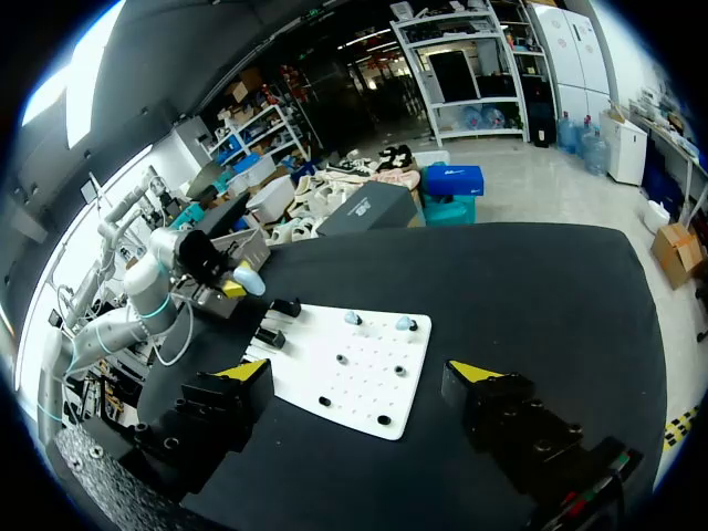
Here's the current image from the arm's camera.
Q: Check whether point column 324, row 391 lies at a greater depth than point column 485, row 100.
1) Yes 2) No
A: 2
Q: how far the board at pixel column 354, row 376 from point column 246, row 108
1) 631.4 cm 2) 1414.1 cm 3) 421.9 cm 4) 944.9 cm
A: 3
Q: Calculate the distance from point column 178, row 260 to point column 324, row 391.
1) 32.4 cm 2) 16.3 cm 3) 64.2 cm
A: 1
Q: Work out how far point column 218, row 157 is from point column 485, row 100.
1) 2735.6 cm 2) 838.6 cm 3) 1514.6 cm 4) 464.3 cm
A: 4
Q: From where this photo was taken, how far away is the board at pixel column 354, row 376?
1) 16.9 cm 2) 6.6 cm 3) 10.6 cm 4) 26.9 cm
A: 4
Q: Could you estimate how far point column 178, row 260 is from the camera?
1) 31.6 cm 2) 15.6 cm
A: 1
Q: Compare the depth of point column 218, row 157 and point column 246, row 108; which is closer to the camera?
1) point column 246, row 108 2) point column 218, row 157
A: 1
